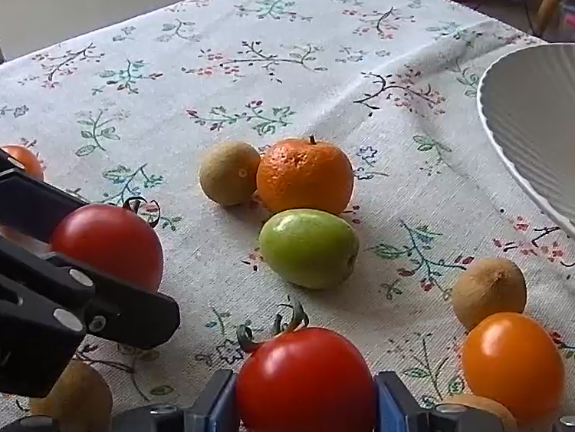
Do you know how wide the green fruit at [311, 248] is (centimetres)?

3.5

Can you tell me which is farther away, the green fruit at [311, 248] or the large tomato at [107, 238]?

green fruit

